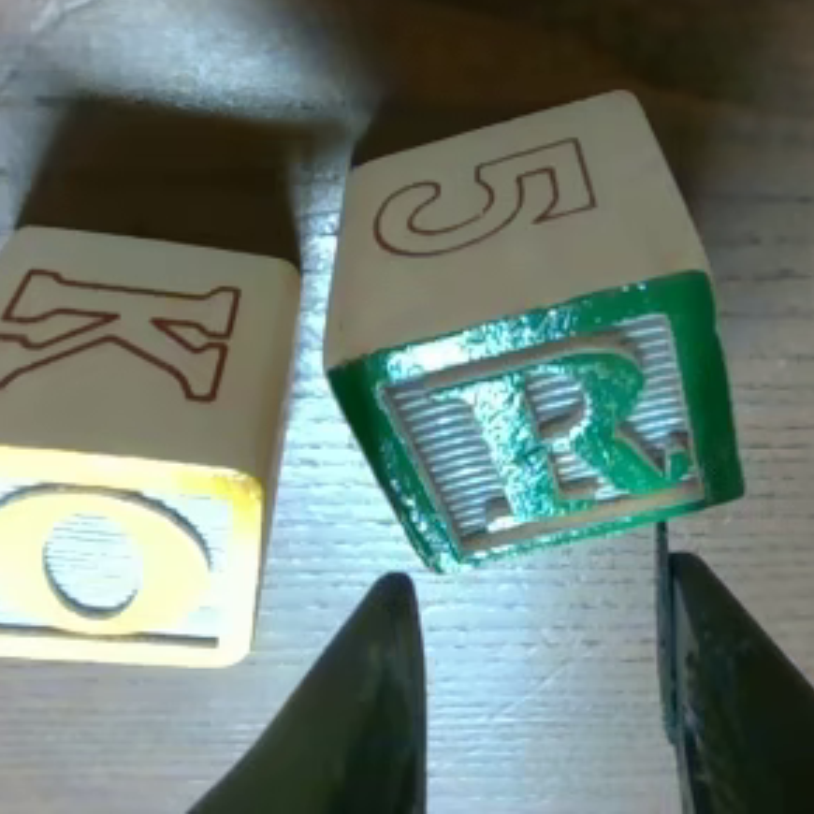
**Looking at the picture, what's the actual width of the block at (x=520, y=327) in m? No need to be exact. Format: JSON**
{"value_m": 0.03}

**How far does the block at (x=520, y=327) lie from the point of view of this shot in m? No need to be exact. Format: JSON**
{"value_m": 0.07}

